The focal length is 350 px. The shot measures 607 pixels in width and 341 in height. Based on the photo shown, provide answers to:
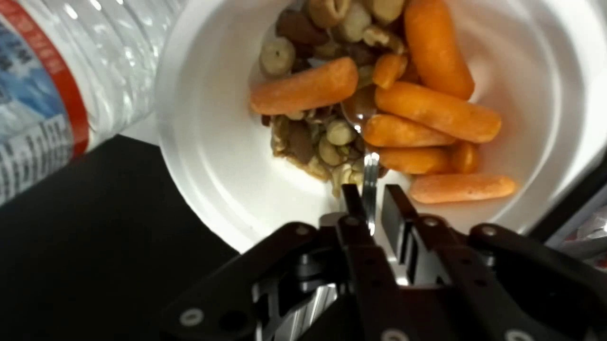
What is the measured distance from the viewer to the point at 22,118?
0.081 meters

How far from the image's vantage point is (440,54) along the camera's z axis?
0.128 m

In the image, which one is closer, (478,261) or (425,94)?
(478,261)

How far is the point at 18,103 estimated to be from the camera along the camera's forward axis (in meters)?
0.079

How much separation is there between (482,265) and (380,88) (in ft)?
0.251

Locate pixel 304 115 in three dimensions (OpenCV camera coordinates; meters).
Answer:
(-0.001, -0.026, 0.162)

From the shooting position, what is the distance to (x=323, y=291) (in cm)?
20.9

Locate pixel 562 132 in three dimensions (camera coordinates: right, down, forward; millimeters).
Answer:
(85, -13, 115)

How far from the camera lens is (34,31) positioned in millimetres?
84

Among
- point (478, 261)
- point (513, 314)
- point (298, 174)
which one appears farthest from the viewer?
point (298, 174)

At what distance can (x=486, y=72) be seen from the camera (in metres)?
0.135

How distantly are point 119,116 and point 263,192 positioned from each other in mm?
78

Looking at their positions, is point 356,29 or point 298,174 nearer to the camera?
point 356,29

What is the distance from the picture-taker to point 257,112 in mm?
163

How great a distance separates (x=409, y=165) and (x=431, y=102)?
3.3 cm

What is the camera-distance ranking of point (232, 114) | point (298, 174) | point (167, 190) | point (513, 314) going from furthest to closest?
point (167, 190)
point (298, 174)
point (232, 114)
point (513, 314)

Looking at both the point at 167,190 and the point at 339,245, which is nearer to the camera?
the point at 339,245

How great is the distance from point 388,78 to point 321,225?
0.063 m

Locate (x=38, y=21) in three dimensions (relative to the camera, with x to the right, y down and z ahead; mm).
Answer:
(-65, -37, 85)

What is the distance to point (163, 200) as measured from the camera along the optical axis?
214mm

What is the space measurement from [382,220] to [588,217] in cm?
7.9

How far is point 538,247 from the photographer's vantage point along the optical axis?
0.111 m
